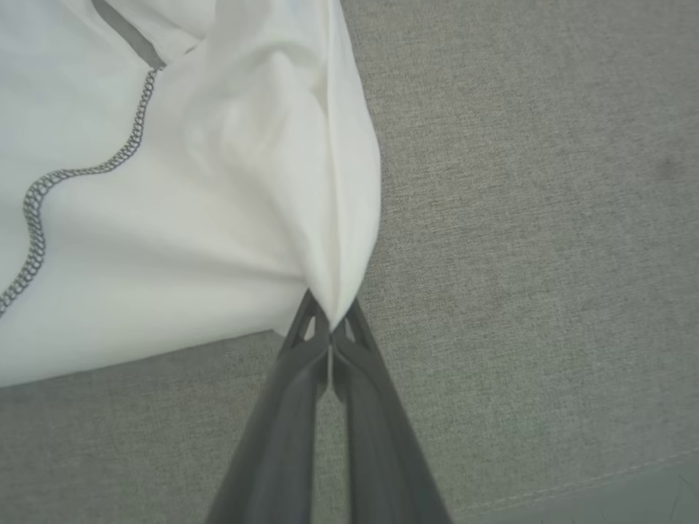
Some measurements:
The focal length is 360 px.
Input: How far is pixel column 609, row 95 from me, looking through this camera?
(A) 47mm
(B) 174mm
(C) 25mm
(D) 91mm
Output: B
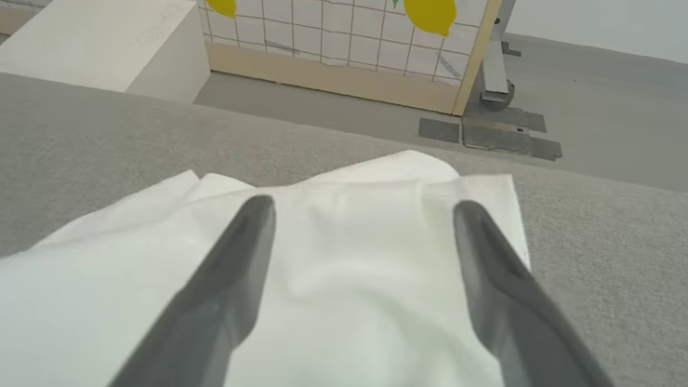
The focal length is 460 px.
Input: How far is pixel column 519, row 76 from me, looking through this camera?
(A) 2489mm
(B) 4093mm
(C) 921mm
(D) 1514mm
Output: C
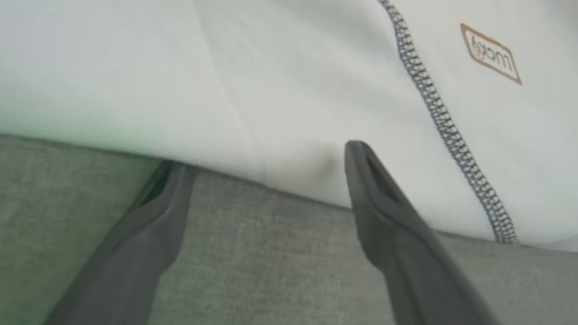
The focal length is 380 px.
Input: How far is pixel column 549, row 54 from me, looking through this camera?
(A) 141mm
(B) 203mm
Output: B
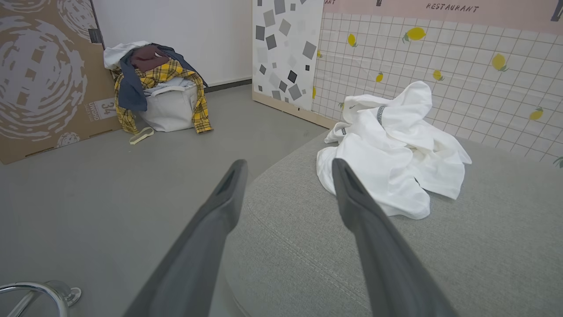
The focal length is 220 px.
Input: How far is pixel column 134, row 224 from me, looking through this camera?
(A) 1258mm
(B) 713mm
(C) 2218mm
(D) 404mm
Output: B
